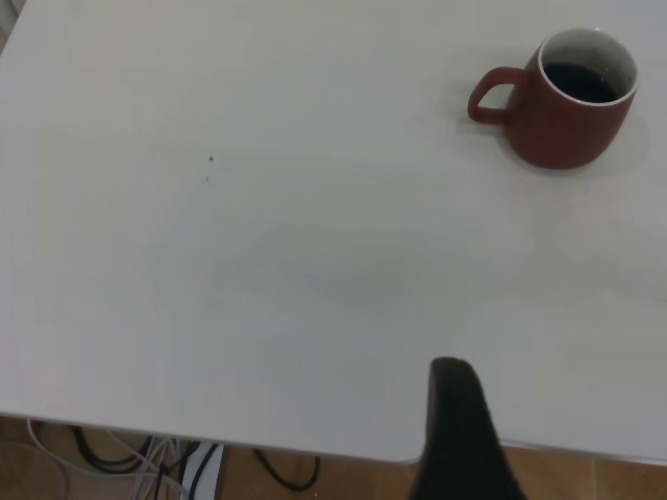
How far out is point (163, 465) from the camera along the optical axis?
4.928ft

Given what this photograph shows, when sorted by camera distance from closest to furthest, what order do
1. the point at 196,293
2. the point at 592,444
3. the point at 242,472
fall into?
the point at 592,444, the point at 196,293, the point at 242,472

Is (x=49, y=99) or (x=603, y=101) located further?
(x=49, y=99)

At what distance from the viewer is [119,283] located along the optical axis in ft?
1.64

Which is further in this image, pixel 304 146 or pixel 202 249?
pixel 304 146

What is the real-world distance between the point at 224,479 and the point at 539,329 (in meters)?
1.14

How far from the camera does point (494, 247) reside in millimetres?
522

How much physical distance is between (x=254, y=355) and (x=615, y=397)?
0.876 ft

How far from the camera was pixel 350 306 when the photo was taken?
1.630 ft

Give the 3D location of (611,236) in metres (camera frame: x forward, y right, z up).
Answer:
(0.529, 0.222, 0.017)

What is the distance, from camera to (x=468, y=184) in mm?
547

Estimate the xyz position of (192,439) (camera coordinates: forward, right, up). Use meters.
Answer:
(0.458, -0.106, -0.130)

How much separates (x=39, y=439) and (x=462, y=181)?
131.5cm

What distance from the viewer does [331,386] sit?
1.543 ft

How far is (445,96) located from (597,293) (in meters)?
0.22

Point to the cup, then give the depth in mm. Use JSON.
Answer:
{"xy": [568, 99], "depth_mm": 476}

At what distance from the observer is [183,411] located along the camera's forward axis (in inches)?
18.13

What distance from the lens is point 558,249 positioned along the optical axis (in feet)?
1.71
